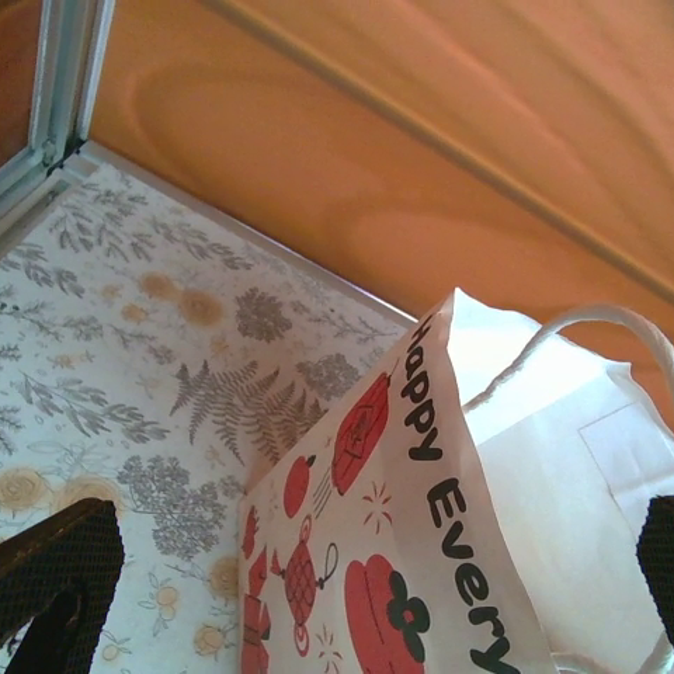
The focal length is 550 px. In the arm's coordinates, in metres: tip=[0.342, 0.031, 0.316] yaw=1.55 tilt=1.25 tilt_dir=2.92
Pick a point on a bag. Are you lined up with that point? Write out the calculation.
Bag: at (423, 537)
Where the gripper would land if it went straight down: below the picture
Error right in the picture ≈ 0.063 m
Error up in the picture ≈ 0.035 m
Picture right, in the arm's axes = (cos(yaw), sin(yaw)) = (cos(1.55), sin(1.55)) = (0.021, 1.000)
Picture up, in the arm's axes = (-sin(yaw), cos(yaw)) = (-1.000, 0.021)
Move = error right · picture right + error up · picture up = 0.063 · (0.021, 1.000) + 0.035 · (-1.000, 0.021) = (-0.034, 0.064) m
New position = tip + move = (0.342, 0.031) + (-0.034, 0.064) = (0.308, 0.095) m
Length of the move = √((-0.034)² + 0.064²) = 0.072 m
Lined up (within 0.02 m)? 0.072 ≥ 0.02, so no
